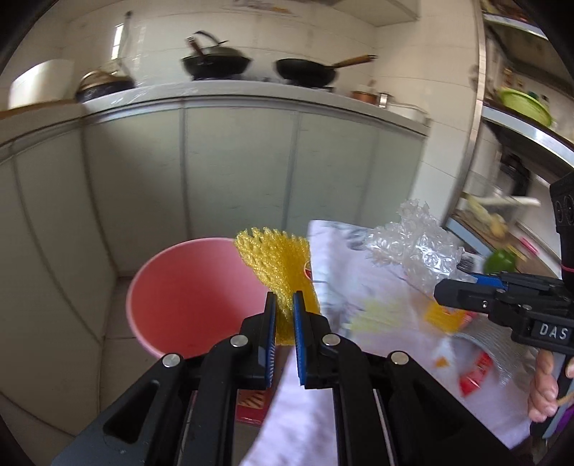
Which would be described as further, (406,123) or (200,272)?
(406,123)

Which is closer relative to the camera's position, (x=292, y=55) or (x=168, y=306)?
(x=168, y=306)

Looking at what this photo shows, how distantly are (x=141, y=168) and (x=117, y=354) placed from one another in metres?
0.652

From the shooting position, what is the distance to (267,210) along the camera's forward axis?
0.883 metres

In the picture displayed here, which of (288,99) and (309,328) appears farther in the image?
(288,99)

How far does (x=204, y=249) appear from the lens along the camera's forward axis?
1.145ft

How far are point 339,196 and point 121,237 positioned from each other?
3.107ft

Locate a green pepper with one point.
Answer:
(498, 259)

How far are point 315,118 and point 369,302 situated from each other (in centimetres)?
69.9

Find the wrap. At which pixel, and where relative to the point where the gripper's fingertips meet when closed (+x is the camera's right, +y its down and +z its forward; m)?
[417, 247], offset (0.096, -0.032, 0.010)

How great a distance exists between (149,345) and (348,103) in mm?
921

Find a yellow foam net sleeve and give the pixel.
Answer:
(277, 262)

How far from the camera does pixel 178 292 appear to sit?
33.8 centimetres

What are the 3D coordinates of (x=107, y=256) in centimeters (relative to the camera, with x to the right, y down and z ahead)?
(-73.2, 5.4, 69.4)

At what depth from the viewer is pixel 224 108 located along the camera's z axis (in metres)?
0.603

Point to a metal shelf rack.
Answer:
[477,118]

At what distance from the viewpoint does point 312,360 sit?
0.071 metres

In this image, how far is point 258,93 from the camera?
595mm

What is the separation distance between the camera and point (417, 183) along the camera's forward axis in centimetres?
107.2

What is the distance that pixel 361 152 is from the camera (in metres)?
0.872

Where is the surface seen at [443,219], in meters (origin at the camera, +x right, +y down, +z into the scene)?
(0.522, -0.080, 0.592)

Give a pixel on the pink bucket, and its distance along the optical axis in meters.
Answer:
(186, 298), 0.356 meters
